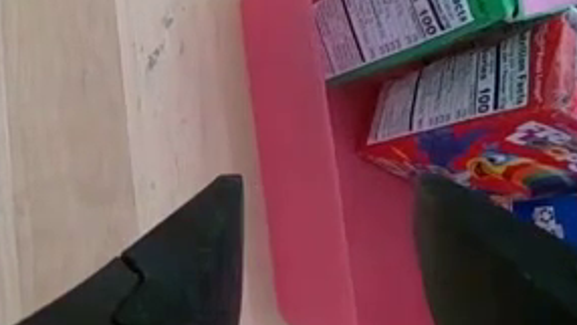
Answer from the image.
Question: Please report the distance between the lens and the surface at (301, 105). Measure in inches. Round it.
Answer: 10 inches

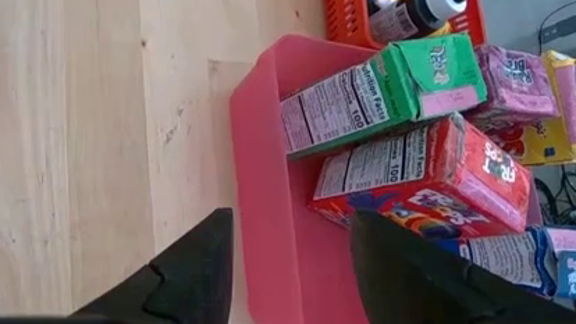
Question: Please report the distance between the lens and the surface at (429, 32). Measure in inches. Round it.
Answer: 13 inches

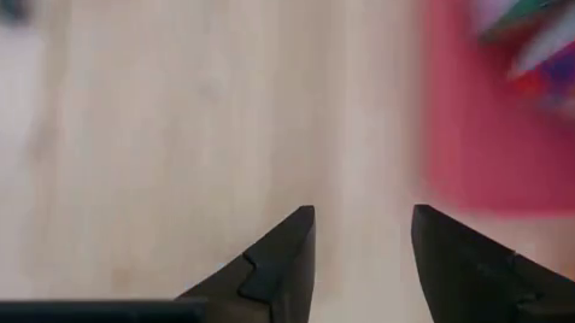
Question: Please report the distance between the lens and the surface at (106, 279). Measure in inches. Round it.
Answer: 10 inches

